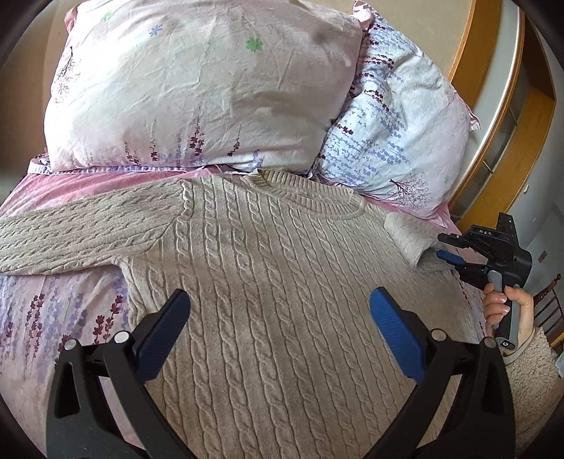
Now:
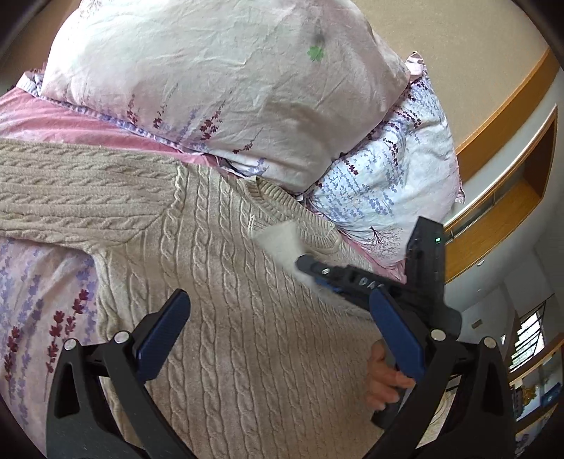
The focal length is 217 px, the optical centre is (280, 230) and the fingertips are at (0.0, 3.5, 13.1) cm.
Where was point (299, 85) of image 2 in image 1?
[253, 77]
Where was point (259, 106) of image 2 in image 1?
[228, 108]
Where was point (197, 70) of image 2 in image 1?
[165, 103]
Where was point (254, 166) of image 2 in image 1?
[251, 161]
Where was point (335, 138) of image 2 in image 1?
[314, 108]
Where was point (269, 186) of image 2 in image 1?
[274, 174]
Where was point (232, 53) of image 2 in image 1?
[185, 78]
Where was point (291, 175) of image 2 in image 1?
[288, 156]
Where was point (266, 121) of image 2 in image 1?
[241, 118]
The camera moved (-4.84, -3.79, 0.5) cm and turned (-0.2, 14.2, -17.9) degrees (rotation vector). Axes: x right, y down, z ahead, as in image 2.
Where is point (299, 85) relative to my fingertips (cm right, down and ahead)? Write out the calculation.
Same point in image 1: (253, 77)
Lens distortion: significant, but it mostly cancels in the depth
With the camera's turn undone = (253, 77) rotated by (0.2, -14.2, 17.9) degrees = (248, 61)
Shift in x = 248 - 299 = -51 px
Pixels from centre = 248 - 280 = -32 px
Depth = (focal length * move right - pixels from centre * move ahead) / shift = (217 * (-4.84) - (-32) * 0.5) / (-51) = (-1050.28 - (-16)) / (-51) = -1034.28 / (-51) = 20.3 cm
Right of the camera ≈ 2.0 cm
Down from the camera ≈ -16.2 cm
Offset = (right, down, depth) - fingertips = (2.0, -16.2, 20.3) - (0.0, 3.5, 13.1) = (2.0, -19.7, 7.2) cm
Would the fingertips close on that exact spot? no
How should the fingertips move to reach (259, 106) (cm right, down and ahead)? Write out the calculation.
Same point in image 1: (228, 108)
Lens distortion: significant, but it mostly cancels in the depth
With the camera's turn undone = (228, 108) rotated by (0.2, -14.2, 17.9) degrees = (212, 79)
Shift in x = 212 - 259 = -47 px
Pixels from centre = 212 - 280 = -68 px
Depth = (focal length * move right - pixels from centre * move ahead) / shift = (217 * (-4.84) - (-68) * 0.5) / (-47) = (-1050.28 - (-34)) / (-47) = -1016.28 / (-47) = 21.6 cm
Right of the camera ≈ -2.4 cm
Down from the camera ≈ -14.0 cm
Offset = (right, down, depth) - fingertips = (-2.4, -14.0, 21.6) - (0.0, 3.5, 13.1) = (-2.4, -17.5, 8.5) cm
Would the fingertips close on that exact spot? no
